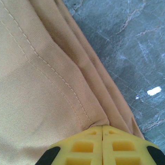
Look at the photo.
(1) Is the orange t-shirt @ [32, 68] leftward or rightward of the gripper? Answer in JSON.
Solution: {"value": "left"}
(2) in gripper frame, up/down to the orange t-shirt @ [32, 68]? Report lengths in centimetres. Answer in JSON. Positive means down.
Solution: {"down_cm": -4.6}
